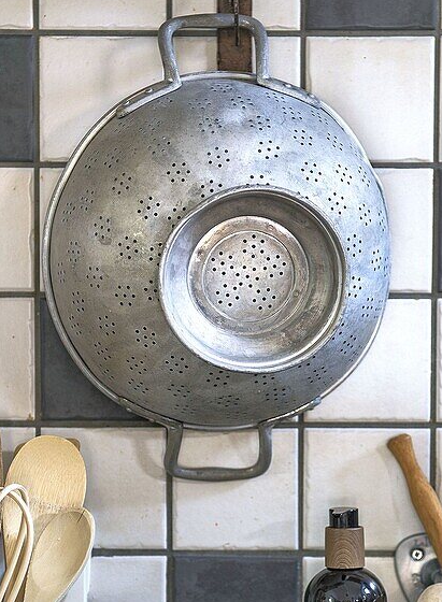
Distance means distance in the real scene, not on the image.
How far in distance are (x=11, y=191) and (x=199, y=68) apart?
219 mm

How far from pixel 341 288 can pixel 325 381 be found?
0.31 feet

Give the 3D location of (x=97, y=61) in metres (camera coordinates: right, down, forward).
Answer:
(-0.12, -0.23, 1.09)

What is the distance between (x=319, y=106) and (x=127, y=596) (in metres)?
0.51

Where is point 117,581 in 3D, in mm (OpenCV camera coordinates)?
(-102, 277, 1064)

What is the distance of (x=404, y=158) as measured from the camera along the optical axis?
109cm

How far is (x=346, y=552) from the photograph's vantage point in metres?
0.95

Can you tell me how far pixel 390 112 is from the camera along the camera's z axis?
1.09 metres

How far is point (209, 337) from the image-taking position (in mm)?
1001

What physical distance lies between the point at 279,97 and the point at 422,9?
0.18 meters

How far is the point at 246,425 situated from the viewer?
1048mm

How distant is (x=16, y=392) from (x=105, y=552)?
0.18 metres

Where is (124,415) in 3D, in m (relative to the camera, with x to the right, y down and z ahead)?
(-0.10, 0.11, 1.07)

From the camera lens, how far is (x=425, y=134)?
3.56 ft

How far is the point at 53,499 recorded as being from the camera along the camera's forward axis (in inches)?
39.6

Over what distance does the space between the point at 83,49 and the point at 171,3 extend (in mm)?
96

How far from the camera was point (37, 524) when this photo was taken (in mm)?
985

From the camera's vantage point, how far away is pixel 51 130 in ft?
3.57
